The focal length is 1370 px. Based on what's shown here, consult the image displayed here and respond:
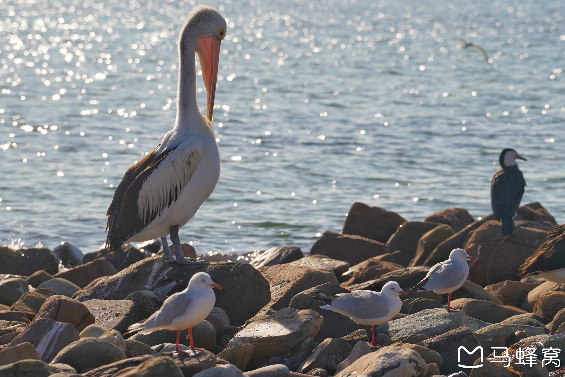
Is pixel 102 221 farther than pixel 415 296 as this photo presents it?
Yes

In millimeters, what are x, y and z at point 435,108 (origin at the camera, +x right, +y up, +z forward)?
(5186, 2698, 46469)

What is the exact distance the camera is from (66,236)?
24.9 m

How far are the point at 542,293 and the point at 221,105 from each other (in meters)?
32.9

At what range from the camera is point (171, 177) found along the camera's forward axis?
13.7 metres

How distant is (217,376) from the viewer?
9.77 metres

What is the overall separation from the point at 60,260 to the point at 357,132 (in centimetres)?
1881

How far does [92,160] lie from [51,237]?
31.3ft

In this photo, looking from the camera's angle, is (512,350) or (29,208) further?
(29,208)

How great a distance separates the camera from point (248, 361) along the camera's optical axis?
11.7 meters

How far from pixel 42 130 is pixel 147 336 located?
2846 centimetres

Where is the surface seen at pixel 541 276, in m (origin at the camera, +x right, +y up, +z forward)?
(3.15, -1.07, 16.66)

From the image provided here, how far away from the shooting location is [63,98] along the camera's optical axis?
168 ft

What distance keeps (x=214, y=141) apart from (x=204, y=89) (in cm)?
4223

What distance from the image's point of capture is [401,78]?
5947 centimetres

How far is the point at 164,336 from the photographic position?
12.4 m

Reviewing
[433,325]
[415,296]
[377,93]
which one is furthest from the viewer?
[377,93]

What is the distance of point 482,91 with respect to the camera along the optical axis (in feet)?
175

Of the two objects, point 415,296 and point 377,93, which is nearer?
point 415,296

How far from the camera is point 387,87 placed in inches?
2170

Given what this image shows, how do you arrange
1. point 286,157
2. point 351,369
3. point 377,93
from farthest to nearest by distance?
1. point 377,93
2. point 286,157
3. point 351,369

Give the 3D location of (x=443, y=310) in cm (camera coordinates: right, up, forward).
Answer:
(159, -119, 1347)

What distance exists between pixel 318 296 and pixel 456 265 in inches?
63.1
